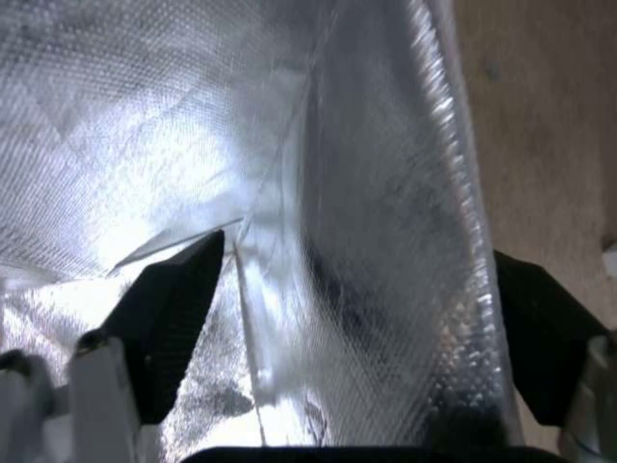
(1) How far are the surface at (x=489, y=190) and the surface at (x=497, y=79) from each other?
Solution: Around 0.151 metres.
(2) how far the surface at (x=571, y=147) from the surface at (x=594, y=140)
Solution: Close to 0.062 metres.
(3) Distance from camera to the surface at (x=489, y=190): does it exceed 0.6 metres?
Solution: no
(4) Say the depth of the surface at (x=594, y=140).
Solution: Looks like 0.524 metres.
(5) distance from the surface at (x=492, y=103) to the surface at (x=578, y=123)?
Solution: Somewhere around 0.186 metres.
